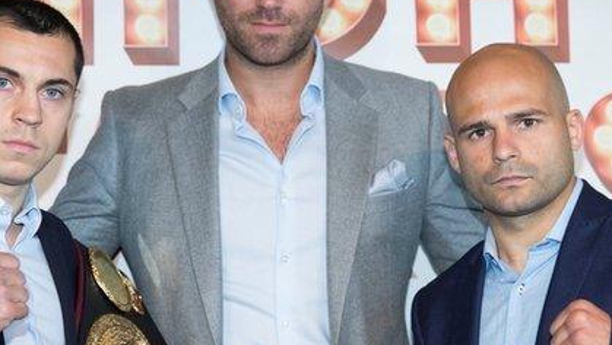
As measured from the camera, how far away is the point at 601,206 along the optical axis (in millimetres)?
2963

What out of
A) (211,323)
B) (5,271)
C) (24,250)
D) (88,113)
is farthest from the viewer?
(88,113)

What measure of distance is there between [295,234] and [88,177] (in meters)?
0.63

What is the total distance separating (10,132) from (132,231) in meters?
0.87

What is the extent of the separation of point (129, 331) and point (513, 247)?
0.92 meters

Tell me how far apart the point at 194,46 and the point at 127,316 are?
49.1 inches

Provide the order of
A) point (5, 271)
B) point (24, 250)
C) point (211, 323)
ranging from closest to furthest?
1. point (5, 271)
2. point (24, 250)
3. point (211, 323)

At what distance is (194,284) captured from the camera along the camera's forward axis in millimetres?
3435

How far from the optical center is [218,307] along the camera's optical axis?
3.39 meters

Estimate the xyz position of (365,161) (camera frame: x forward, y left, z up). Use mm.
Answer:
(3555, -165, 30)

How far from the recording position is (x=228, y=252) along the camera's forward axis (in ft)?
11.4

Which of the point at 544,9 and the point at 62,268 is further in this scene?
the point at 544,9

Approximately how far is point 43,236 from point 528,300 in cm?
112

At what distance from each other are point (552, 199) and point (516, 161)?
128 mm

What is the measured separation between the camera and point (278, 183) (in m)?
3.52

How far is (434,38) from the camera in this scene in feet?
13.4

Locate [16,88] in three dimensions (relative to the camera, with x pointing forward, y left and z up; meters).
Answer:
(2.79, 0.63, 0.18)

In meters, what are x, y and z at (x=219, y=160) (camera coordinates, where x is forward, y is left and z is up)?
(3.58, 0.24, 0.03)

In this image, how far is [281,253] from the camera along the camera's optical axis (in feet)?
11.3

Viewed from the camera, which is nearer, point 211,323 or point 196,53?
point 211,323

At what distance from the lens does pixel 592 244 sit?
9.50 feet

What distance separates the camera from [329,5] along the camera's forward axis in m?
4.10

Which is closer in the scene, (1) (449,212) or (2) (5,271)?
(2) (5,271)
